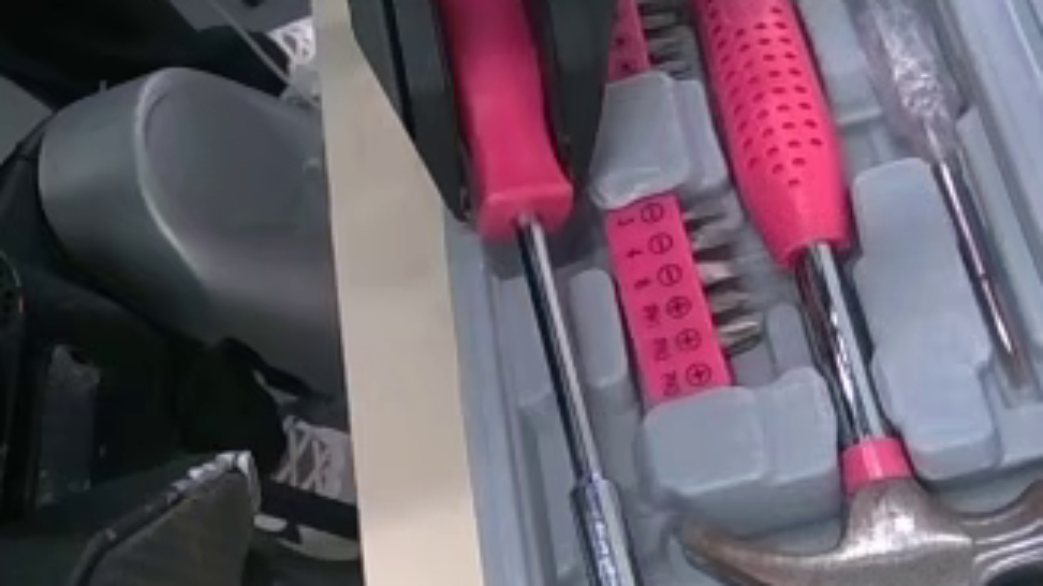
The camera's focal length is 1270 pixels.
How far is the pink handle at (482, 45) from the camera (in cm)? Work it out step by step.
Physical span ≈ 1.7 cm
Edge pixels: (448, 54), (530, 35)
Apparent span = √((530 − 448)² + (54 − 35)²) = 84 px
Depth = focal length × physical span / apparent span = 1270 × 1.7 / 84 = 25.7 cm
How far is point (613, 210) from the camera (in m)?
0.261
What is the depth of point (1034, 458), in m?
0.223
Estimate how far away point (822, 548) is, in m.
0.228
